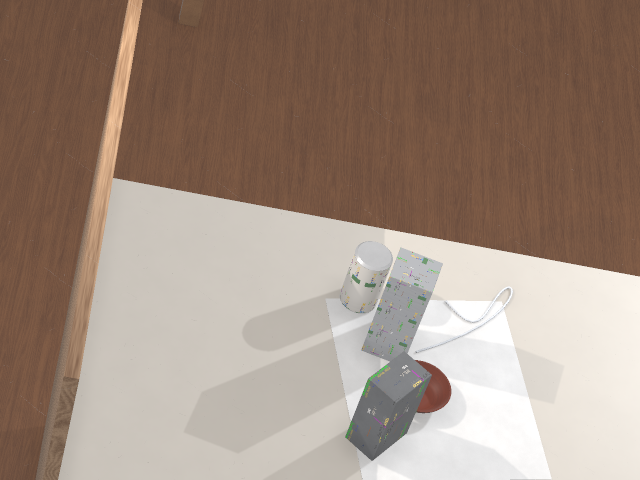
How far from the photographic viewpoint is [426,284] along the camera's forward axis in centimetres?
306.9

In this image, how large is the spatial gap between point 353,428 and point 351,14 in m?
2.14

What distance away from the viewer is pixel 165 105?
460.9cm

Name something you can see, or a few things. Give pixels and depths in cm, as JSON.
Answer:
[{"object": "box", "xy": [388, 405], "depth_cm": 295.8}]

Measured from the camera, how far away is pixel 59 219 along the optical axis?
429.0 cm

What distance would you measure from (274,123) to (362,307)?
4.842ft

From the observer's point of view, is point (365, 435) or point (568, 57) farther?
point (568, 57)

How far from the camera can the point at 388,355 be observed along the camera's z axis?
3194mm

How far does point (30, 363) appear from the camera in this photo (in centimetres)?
400.6

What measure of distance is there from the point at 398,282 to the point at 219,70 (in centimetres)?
177.8

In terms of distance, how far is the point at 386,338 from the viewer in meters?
3.17

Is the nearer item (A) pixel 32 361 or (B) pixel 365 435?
(B) pixel 365 435

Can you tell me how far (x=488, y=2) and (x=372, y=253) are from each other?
2100 mm

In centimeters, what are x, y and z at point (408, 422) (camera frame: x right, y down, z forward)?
(14.3, 29.6, 307.3)

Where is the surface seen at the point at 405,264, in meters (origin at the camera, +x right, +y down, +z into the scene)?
(0.139, 0.040, 3.088)

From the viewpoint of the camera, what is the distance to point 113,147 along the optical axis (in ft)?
8.80

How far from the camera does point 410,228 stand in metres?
4.52

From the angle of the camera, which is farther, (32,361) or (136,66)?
(136,66)
